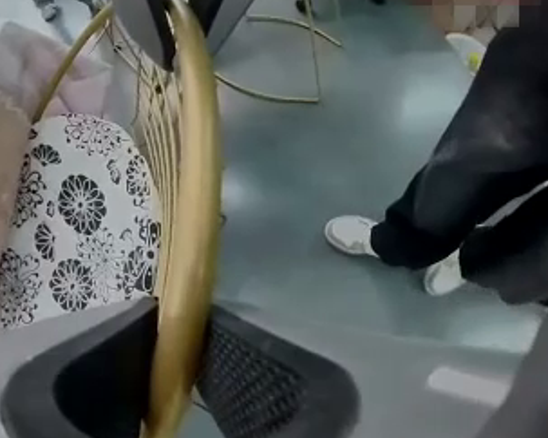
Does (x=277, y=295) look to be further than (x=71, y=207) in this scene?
Yes

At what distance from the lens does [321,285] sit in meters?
0.852

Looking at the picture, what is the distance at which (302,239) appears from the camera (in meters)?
0.879

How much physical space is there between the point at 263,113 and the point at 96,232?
0.790m

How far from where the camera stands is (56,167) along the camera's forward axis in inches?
13.11

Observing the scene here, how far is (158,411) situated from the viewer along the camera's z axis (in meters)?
0.084

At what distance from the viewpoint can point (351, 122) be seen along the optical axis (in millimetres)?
984

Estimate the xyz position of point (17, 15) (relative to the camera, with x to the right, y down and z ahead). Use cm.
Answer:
(-191.4, -159.9, 111.3)

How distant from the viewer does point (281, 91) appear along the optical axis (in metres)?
1.000

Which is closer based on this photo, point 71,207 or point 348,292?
point 71,207

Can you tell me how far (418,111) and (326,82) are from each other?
36.9cm

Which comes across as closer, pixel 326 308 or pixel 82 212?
pixel 82 212

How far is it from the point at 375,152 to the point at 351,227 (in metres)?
0.299

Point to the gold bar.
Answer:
(192, 163)

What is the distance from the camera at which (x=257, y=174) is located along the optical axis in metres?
0.919

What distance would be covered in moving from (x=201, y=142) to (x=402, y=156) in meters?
1.008

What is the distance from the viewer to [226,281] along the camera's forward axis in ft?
2.728

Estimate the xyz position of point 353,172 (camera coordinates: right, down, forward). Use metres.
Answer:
(0.267, -0.146, 0.941)
